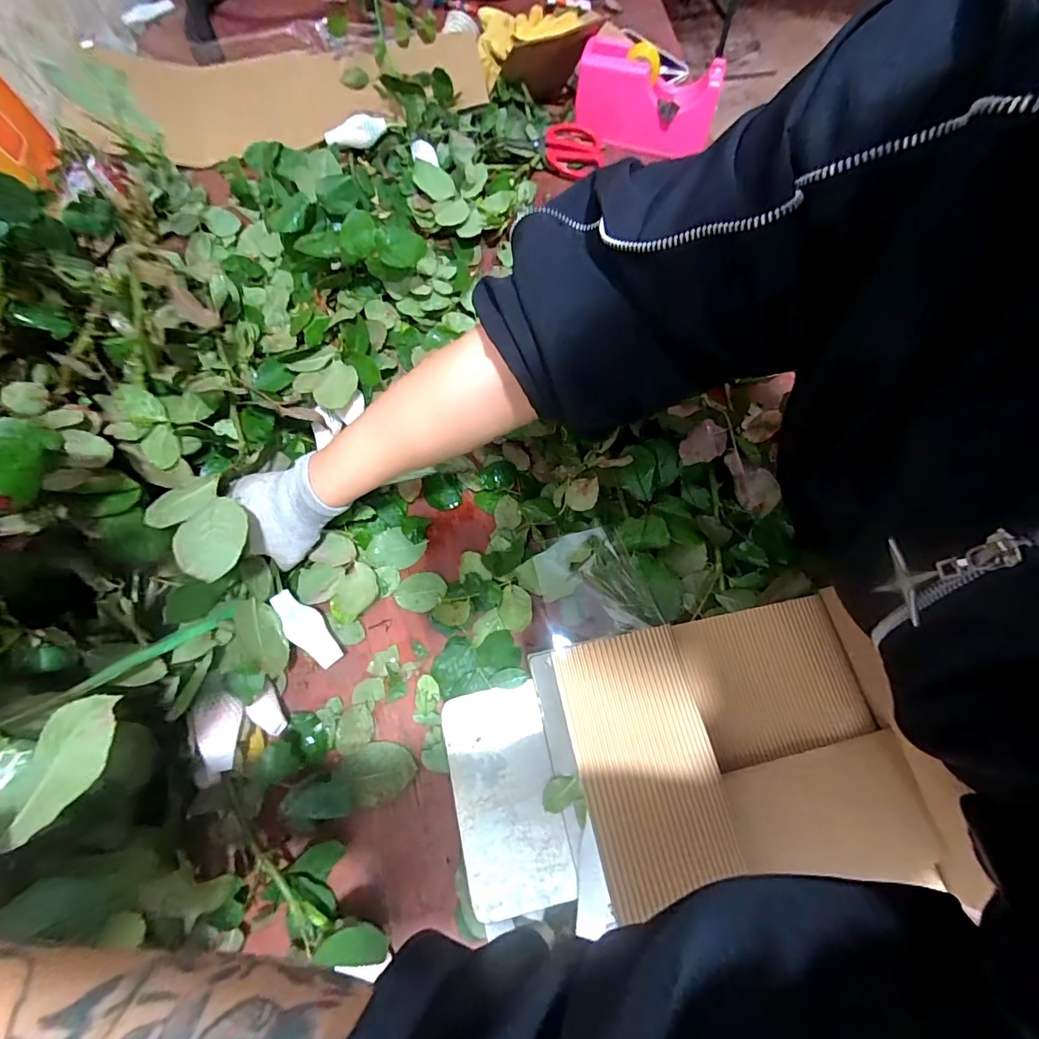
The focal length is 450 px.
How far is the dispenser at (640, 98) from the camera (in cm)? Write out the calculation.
Endpoints: (577, 82), (717, 110)
Real size ~ 20.3 cm
Apparent size = sqrt((717 - 577)**2 + (110 - 82)**2) = 143 px
Distance = focal length * real size / apparent size = 450 * 20.3 / 143 = 63.9 cm
